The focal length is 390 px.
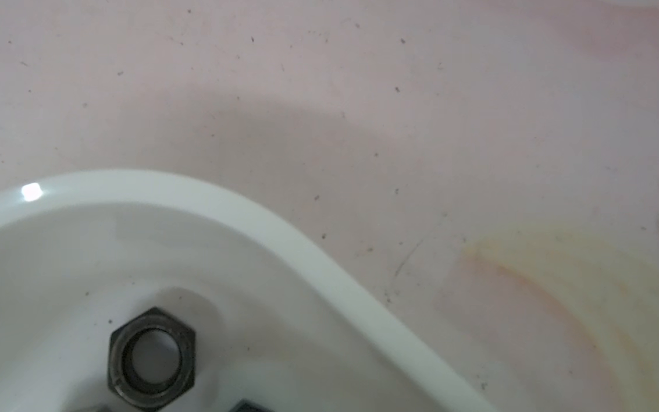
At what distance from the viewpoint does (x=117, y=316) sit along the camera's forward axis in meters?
0.107

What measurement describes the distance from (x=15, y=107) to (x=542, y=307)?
19.3cm

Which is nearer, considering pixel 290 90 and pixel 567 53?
pixel 290 90

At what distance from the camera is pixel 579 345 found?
153mm

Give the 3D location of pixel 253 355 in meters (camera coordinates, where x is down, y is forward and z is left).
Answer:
(0.042, 0.115, 0.023)

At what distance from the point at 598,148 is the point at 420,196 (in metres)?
0.079

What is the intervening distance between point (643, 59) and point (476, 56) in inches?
3.02

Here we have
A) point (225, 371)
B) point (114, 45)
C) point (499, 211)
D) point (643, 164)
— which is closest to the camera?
point (225, 371)

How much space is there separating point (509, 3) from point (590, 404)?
5.81 inches

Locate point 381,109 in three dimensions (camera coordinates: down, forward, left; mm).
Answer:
(-34, 158, -18)

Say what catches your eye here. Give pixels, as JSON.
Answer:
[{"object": "white storage box", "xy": [112, 190]}]

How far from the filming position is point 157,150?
127mm

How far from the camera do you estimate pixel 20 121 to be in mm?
115

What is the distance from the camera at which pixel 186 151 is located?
0.130 meters

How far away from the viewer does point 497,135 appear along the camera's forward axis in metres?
0.170

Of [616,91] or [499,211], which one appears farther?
[616,91]

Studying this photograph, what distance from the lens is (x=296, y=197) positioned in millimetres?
137

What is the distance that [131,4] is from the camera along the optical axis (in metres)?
0.139
